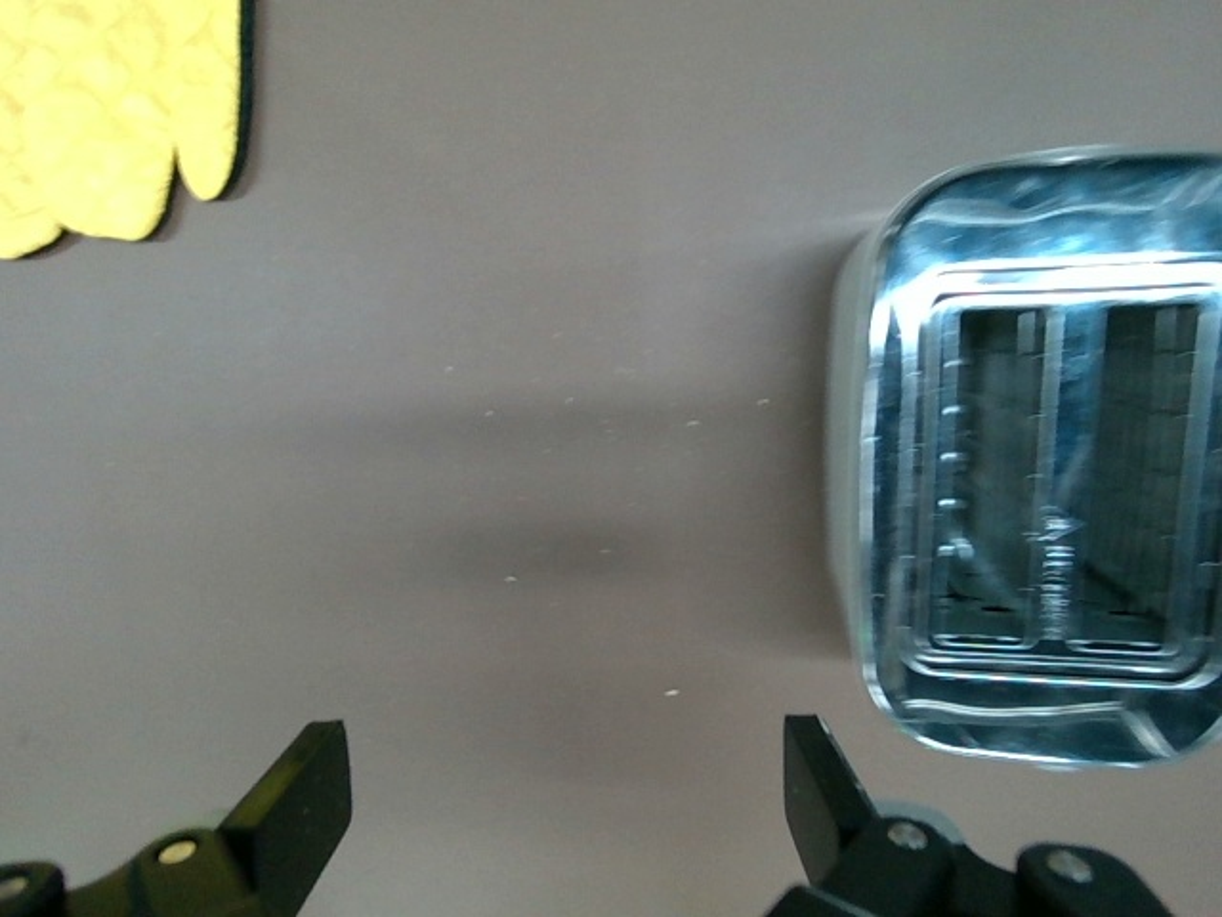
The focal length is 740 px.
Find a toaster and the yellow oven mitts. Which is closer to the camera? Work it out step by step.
Toaster: at (1041, 459), depth ≈ 29.3 cm
Yellow oven mitts: at (115, 113), depth ≈ 51.7 cm
Compare the depths: 29.3 < 51.7
Closer to the camera: toaster
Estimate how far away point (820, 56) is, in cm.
44.1
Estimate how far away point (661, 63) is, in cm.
45.9
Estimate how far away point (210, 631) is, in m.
0.596
